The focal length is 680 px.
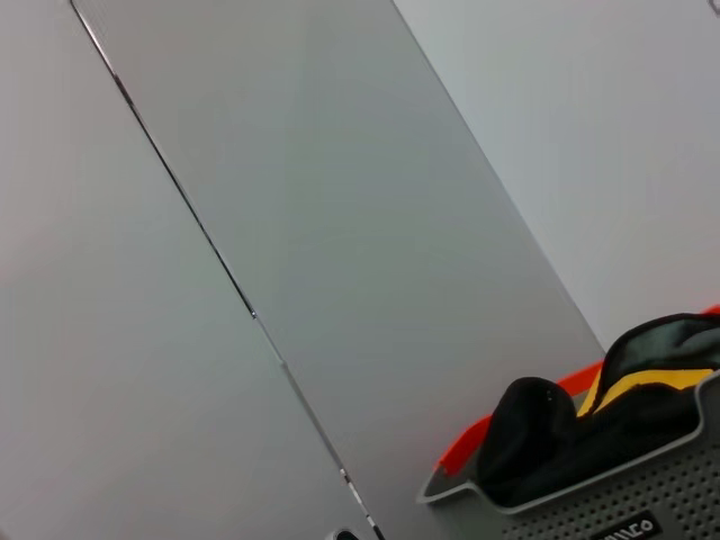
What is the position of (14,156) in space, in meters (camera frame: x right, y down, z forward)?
(-0.442, -0.144, 0.862)

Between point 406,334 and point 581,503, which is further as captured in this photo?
point 406,334

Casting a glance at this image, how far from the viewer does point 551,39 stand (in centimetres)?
78.0

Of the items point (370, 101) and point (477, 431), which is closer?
point (477, 431)

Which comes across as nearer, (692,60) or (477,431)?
(692,60)

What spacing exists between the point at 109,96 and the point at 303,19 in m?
0.282

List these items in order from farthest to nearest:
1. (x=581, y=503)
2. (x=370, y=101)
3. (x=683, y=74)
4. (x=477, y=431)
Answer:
(x=370, y=101)
(x=477, y=431)
(x=683, y=74)
(x=581, y=503)

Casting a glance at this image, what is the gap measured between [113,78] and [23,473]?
50.2cm

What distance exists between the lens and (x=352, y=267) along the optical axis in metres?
0.900

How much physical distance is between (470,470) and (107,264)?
0.504 meters

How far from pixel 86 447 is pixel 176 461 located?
0.105 metres

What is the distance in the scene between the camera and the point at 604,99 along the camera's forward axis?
2.471ft

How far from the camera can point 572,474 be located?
0.579 m

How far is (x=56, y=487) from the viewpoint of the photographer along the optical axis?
31.31 inches

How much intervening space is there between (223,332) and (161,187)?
8.06 inches

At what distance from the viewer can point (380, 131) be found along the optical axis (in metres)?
0.944

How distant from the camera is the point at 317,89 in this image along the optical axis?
0.940 meters

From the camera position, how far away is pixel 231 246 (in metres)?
0.880

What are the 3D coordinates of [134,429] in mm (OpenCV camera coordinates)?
(-279, 188, 821)

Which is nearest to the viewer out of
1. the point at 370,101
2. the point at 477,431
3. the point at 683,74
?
the point at 683,74

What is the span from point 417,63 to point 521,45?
0.629ft

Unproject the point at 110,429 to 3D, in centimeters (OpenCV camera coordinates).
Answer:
(-30.5, 18.7, 81.7)

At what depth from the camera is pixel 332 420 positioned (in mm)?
859
